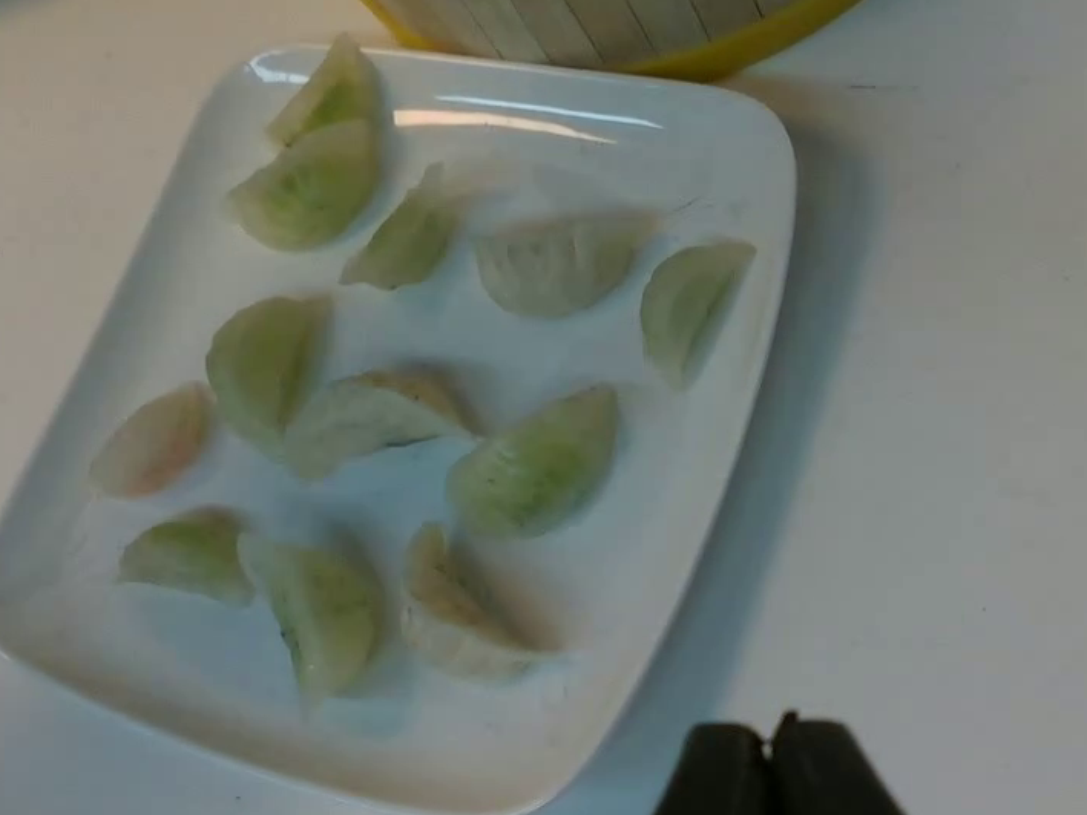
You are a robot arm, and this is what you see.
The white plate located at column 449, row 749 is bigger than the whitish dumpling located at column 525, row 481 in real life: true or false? true
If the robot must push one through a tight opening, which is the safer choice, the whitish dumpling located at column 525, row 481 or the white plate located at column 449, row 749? the whitish dumpling
